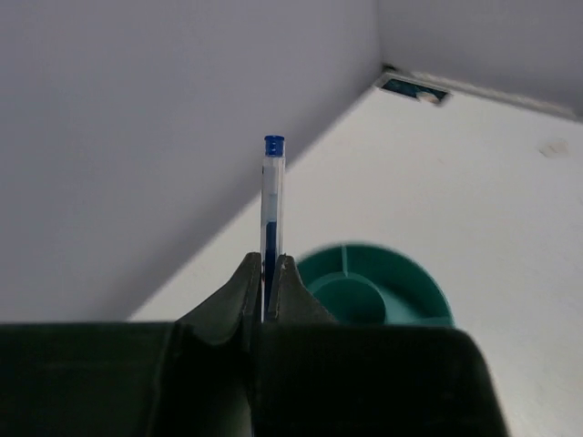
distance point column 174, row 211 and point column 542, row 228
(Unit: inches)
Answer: 16.7 in.
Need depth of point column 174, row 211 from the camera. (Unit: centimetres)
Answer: 46.9 cm.
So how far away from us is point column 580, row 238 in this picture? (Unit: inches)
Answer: 13.8 in.
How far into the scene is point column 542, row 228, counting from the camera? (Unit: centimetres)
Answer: 36.7 cm.
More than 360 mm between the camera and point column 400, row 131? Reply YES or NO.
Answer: YES.
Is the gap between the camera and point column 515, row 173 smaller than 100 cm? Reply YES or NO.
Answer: YES.
